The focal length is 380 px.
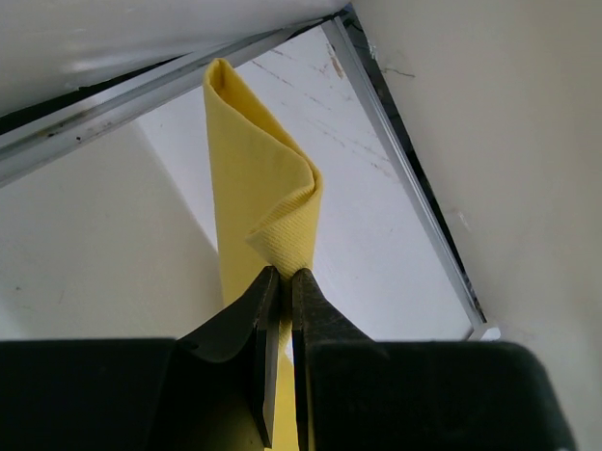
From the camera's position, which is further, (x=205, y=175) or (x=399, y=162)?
(x=399, y=162)

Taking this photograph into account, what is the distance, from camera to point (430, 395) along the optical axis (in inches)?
1.21

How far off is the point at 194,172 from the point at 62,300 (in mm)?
168

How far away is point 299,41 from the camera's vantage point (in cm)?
48.5

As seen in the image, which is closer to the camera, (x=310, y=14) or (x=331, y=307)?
(x=331, y=307)

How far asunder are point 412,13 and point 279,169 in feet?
1.392

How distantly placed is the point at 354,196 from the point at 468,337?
0.344 metres

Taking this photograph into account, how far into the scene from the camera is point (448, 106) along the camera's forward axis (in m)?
0.517

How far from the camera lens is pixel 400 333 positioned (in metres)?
0.552

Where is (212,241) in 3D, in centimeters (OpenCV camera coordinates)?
(-9.3, 1.7, 39.8)

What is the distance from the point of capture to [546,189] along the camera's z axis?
487 mm

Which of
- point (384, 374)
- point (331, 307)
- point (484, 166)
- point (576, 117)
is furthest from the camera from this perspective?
point (484, 166)

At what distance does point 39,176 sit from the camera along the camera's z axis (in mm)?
316

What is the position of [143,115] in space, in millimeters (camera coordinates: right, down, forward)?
(-154, -108, 368)

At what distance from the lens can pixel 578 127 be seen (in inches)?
16.65

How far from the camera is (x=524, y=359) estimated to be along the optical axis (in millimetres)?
33

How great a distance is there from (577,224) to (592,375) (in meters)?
0.303

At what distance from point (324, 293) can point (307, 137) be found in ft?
0.652

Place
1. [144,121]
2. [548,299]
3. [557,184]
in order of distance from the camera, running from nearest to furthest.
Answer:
[144,121] < [557,184] < [548,299]

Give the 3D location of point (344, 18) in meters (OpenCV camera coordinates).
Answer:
(0.063, -0.299, 0.549)

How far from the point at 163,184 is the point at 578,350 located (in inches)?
26.48

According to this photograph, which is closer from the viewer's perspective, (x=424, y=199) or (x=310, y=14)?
(x=310, y=14)

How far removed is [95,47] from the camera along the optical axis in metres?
0.316
